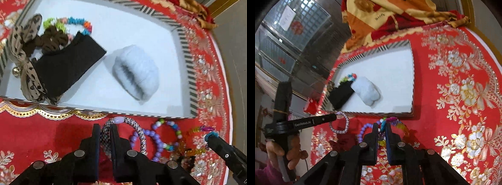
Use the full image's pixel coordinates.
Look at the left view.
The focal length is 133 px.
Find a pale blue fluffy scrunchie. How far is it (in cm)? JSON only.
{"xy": [136, 71], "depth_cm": 16.9}
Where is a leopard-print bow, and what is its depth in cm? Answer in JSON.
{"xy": [17, 40], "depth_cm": 13.6}
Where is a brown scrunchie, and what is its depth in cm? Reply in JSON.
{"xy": [53, 39], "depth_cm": 17.0}
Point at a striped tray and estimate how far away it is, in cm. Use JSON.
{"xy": [190, 76], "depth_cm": 22.5}
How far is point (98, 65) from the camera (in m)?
0.201
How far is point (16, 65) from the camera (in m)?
0.153
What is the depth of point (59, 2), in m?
0.207
